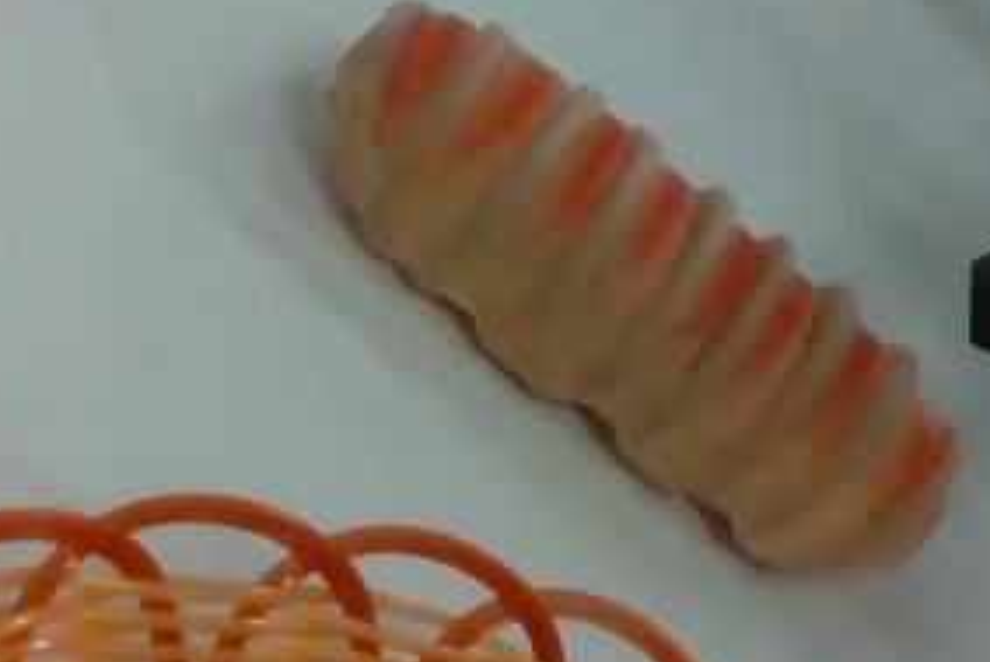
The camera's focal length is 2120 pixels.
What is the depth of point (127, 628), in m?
0.243
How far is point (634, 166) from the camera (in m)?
0.383
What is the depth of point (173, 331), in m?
0.339
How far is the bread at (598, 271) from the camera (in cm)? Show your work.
Actual span ≈ 13.6 cm
Opposite edges: (337, 67), (930, 530)
Apparent span = √((930 - 337)² + (530 - 67)²) = 752 px
Distance = focal length · actual span / apparent span = 2120 · 13.6 / 752 = 38.3 cm
